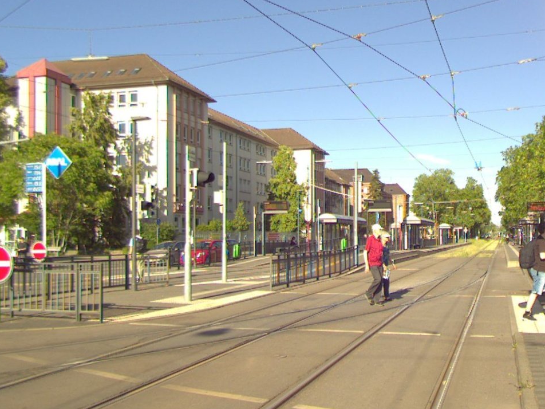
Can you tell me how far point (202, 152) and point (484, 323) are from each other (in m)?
62.6

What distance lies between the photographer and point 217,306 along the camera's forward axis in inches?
471

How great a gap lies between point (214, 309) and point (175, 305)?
3.39ft

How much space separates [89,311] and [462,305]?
7294 millimetres

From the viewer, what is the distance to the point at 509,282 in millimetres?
15458

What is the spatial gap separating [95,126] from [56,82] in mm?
9001

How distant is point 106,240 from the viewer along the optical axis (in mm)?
64381

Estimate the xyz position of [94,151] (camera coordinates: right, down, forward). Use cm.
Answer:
(-1416, -409, 4932)

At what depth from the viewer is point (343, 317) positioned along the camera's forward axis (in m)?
9.89

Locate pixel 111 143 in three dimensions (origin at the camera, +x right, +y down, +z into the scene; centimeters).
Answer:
(-1571, -580, 6038)

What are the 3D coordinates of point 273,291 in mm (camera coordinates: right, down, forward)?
(73, 2168, 14719)

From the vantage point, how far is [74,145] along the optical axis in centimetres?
5025

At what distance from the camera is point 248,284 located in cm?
1607

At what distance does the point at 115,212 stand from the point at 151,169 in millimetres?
6402

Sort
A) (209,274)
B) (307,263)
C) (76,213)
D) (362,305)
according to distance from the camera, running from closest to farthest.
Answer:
(362,305) < (307,263) < (209,274) < (76,213)

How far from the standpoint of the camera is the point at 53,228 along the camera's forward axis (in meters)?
49.2

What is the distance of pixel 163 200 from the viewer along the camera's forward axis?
6189cm

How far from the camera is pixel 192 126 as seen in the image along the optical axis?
67.4 m

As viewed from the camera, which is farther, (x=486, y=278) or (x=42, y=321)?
(x=486, y=278)

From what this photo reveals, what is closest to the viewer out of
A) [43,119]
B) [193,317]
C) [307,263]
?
[193,317]

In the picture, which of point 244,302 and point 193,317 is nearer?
point 193,317

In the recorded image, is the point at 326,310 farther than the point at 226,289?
No

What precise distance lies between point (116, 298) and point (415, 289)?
720 centimetres
